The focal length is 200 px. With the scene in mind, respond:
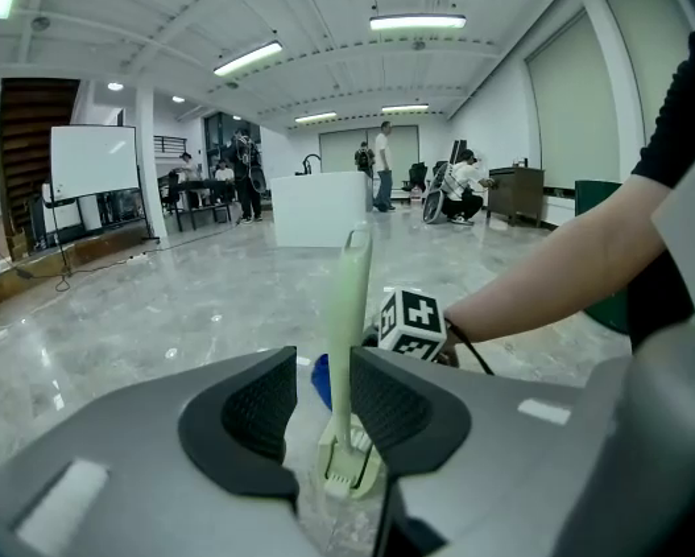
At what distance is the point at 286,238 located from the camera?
151.8cm

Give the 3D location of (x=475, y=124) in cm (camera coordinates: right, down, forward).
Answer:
(313.5, -344.0, 347.8)

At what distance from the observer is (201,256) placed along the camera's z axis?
1371 millimetres

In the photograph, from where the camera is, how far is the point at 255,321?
0.666m

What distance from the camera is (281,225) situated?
1477mm

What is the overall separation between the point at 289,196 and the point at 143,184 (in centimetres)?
262.9

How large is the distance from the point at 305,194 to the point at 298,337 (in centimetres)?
109.6

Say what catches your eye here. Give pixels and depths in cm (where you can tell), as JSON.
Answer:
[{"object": "white counter", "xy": [321, 211], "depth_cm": 137.6}, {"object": "whiteboard", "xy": [94, 161]}]

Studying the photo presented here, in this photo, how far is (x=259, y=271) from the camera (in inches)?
42.59

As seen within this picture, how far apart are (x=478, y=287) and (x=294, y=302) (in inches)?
31.99

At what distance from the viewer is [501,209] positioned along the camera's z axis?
2.311 metres

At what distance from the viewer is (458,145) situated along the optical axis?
4171 mm

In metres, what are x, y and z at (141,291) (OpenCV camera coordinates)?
(-1.167, 0.114, 0.800)

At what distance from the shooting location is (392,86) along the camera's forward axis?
3.340 meters

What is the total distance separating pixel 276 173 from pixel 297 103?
2.549 meters

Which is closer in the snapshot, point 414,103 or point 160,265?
point 160,265

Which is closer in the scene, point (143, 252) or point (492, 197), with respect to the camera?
point (143, 252)

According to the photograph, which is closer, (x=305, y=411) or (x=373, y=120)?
(x=305, y=411)
